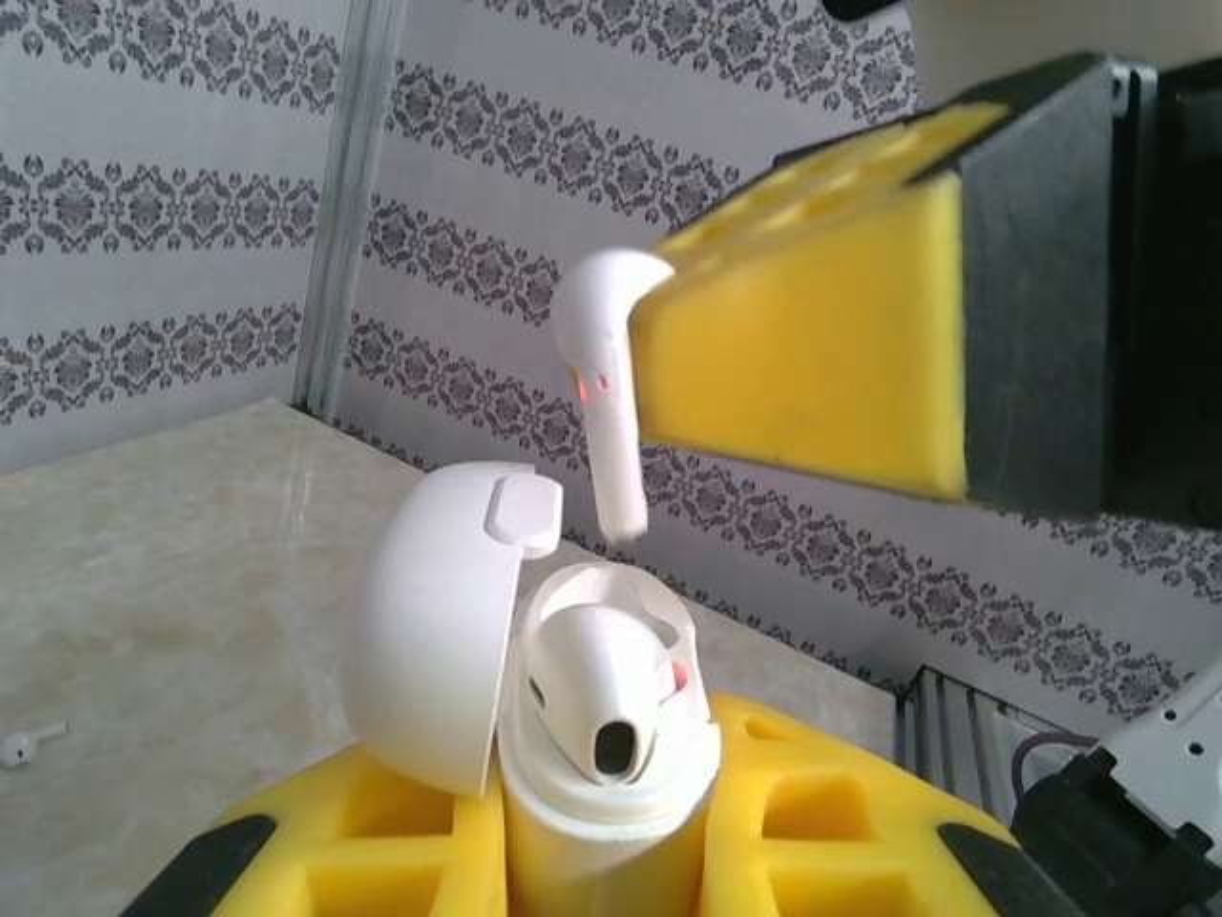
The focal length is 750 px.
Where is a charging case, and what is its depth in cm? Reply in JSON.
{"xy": [602, 812], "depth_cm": 6.3}
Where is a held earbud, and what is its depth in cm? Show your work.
Pixel: (596, 363)
Endpoints: (592, 484), (616, 248)
Span in pixels = √((616 − 592)² + (484 − 248)²) = 237 px
Physical span ≈ 2.8 cm
Distance from the camera = focal length × physical span / span in pixels = 750 × 2.8 / 237 = 8.9 cm
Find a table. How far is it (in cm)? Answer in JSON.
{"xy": [172, 554], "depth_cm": 55.2}
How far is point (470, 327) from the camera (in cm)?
80.3
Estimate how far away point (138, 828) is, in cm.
36.6
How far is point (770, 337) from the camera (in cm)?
8.4
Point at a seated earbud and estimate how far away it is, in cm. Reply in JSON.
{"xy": [602, 700], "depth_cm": 6.3}
